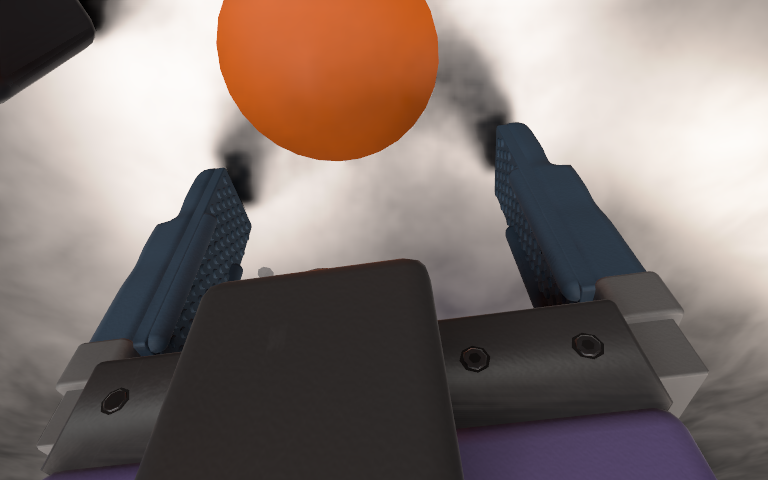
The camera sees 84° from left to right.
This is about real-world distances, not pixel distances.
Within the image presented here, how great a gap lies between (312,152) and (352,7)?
4.1 centimetres

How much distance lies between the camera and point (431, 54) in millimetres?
107

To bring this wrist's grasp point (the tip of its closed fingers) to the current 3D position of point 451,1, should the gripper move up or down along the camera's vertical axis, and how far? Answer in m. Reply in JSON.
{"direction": "up", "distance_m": 0.048}

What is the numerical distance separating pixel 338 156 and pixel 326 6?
4.1cm

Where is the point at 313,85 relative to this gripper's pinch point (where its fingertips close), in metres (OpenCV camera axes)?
(-0.011, -0.016, -0.050)

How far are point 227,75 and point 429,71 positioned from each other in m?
0.05

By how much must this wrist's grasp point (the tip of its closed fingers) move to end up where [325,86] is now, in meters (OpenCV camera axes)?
(-0.008, -0.016, -0.050)

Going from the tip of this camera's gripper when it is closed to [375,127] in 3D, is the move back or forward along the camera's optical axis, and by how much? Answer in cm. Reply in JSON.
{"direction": "back", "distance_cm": 4.2}

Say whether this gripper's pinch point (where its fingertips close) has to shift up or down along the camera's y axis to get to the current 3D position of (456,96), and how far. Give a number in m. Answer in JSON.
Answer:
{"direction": "up", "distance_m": 0.027}

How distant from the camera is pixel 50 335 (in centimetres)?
22.0

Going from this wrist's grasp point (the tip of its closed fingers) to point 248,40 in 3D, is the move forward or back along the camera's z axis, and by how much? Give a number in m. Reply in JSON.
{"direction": "back", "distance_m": 0.057}

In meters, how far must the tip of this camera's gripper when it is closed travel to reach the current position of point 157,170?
0.08

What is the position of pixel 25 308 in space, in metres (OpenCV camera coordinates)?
(-0.173, 0.033, 0.206)

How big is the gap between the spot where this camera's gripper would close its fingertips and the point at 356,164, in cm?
0.8

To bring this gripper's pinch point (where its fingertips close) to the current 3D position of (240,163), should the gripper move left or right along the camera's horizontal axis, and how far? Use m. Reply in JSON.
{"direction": "left", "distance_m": 0.046}

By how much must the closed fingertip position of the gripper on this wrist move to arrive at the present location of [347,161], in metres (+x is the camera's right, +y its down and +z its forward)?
(-0.007, -0.007, 0.003)

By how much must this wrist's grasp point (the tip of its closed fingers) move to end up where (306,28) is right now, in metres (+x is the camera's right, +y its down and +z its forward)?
(-0.011, -0.026, -0.059)

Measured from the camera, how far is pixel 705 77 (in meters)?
0.14

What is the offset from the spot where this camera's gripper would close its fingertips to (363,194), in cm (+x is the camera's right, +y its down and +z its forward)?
(-0.1, 0.4, 1.3)

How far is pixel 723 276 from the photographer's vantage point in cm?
21.1
